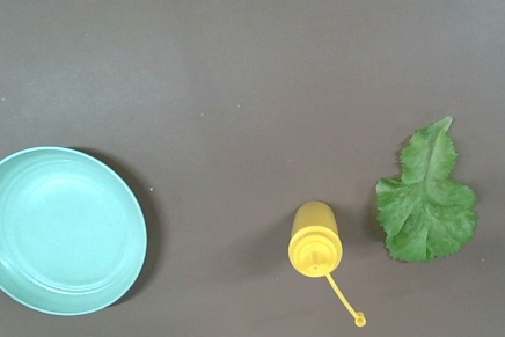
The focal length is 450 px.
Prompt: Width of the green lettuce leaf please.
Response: 9.5cm

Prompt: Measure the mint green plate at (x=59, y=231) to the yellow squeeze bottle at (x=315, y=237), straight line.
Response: 33.3cm

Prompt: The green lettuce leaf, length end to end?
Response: 14.2cm

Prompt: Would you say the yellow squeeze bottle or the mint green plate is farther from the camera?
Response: the mint green plate

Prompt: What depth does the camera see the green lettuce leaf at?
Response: 52.0cm

